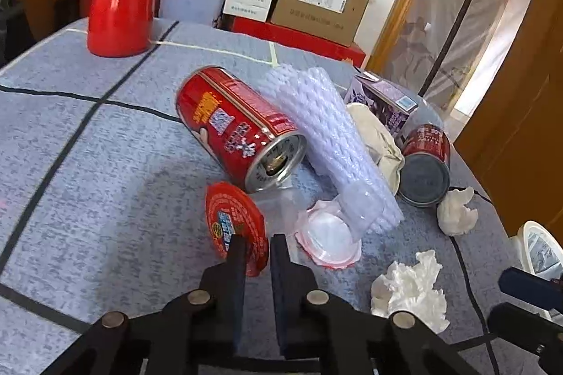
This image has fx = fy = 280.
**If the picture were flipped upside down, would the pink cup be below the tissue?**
yes

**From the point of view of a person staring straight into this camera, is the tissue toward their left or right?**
left

